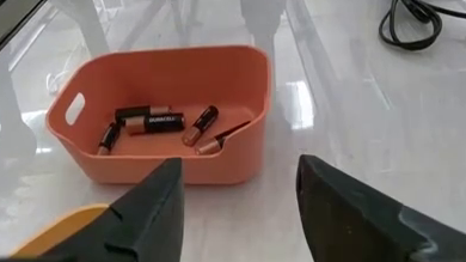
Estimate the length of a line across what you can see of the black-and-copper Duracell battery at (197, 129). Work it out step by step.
Physical size: about 4.0 cm
Endpoints: (184, 144), (216, 108)
Apparent size = sqrt((216 - 184)^2 + (144 - 108)^2) = 48 px
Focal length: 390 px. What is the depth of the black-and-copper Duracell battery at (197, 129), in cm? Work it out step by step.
Depth = focal length * physical size / apparent size = 390 * 4.0 / 48 = 32.5 cm
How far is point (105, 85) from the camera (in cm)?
32.7
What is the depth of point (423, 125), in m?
0.290
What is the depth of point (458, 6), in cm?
41.7
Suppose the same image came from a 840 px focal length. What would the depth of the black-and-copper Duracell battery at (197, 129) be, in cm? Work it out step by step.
Depth = focal length * physical size / apparent size = 840 * 4.0 / 48 = 70.0 cm
